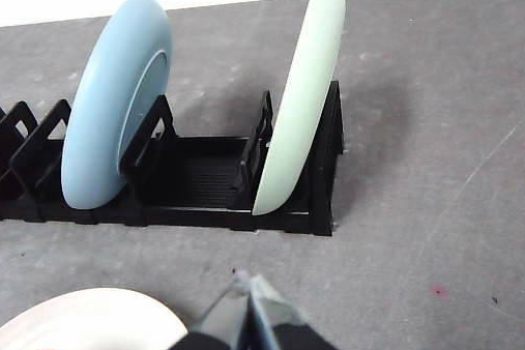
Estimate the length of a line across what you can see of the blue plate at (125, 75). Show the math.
Real size ≈ 18.0 cm
Edges: (70, 205), (157, 3)
Size in the image = √((157 − 70)² + (205 − 3)²) = 220 px
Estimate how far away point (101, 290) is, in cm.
37.2
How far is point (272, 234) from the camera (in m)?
0.41
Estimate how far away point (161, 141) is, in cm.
49.5
